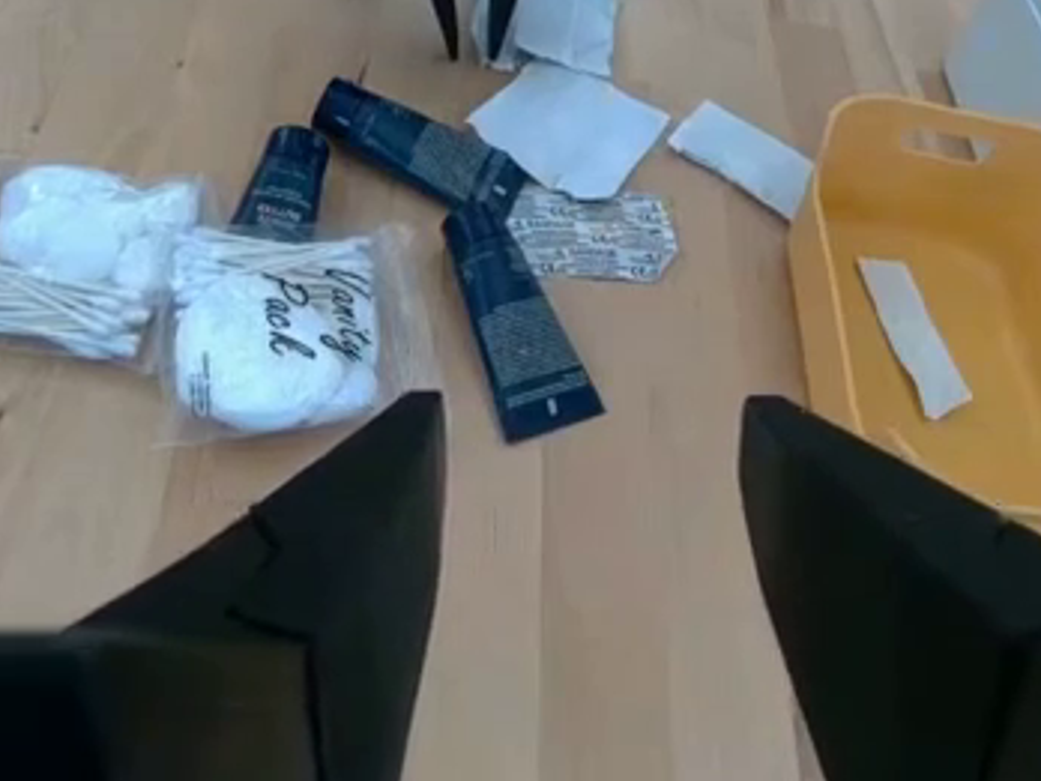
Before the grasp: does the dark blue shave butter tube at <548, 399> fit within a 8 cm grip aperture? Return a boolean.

true

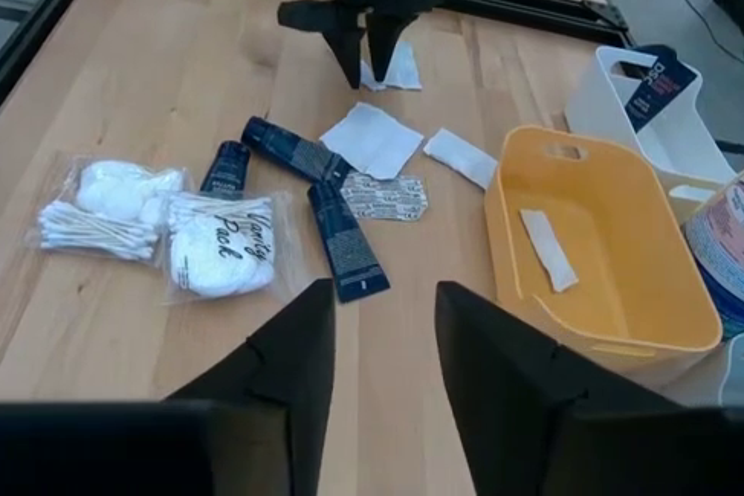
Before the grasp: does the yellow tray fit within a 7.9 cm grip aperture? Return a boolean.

false

